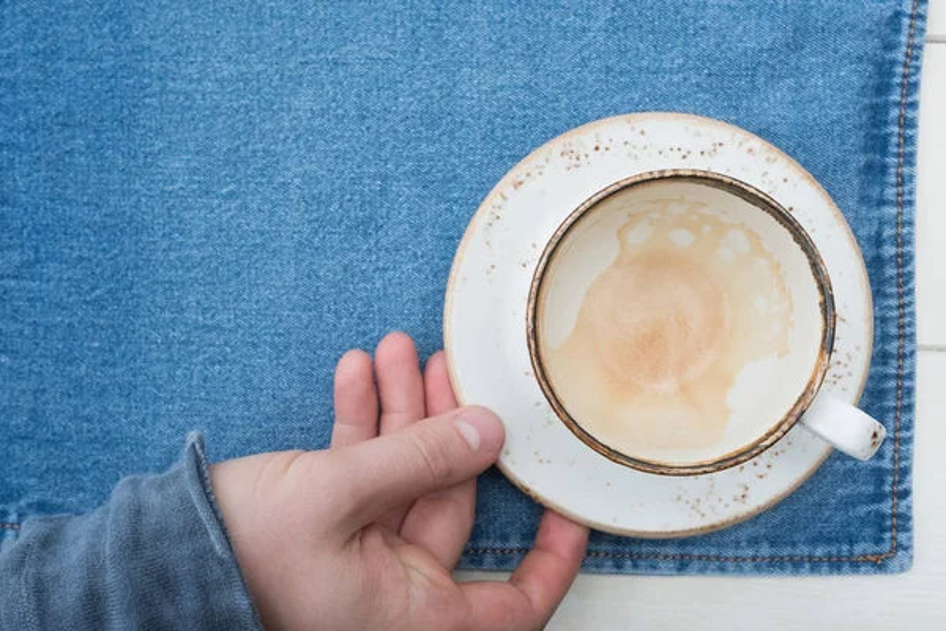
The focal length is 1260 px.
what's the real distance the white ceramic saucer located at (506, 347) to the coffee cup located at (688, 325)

6.5 cm.

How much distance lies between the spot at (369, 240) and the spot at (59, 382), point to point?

14.0 cm.

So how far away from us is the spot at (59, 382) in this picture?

51.4 cm.

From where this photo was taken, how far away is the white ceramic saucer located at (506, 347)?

45.6 cm.

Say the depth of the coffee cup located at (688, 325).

45.0 cm.

